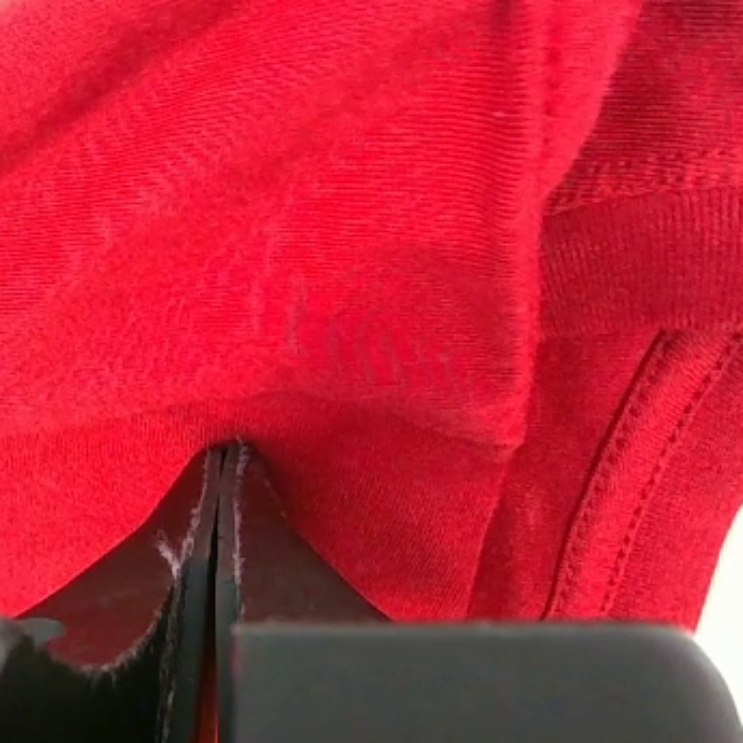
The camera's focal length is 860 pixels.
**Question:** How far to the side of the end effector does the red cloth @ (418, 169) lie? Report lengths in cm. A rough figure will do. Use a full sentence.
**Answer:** The lateral move that lines the hand up with the red cloth @ (418, 169) is 3 cm right.

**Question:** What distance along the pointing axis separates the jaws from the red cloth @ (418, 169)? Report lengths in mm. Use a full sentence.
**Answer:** In the gripper's forward direction, the gap from the tips to the red cloth @ (418, 169) measures 15 mm.

